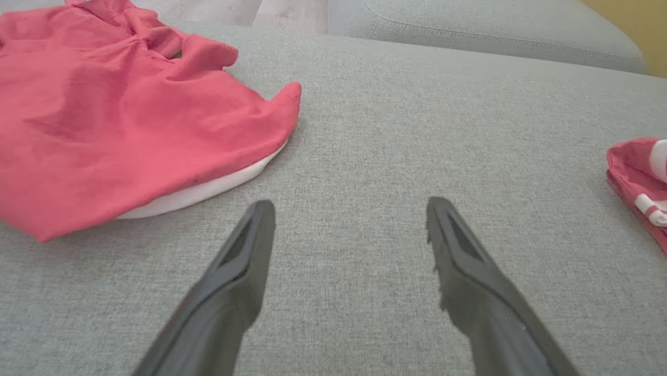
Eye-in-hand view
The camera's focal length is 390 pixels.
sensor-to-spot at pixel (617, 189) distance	10 inches
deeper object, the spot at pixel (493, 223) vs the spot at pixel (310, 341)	the spot at pixel (493, 223)
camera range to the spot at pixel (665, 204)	9 inches
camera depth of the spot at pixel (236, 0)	62 inches
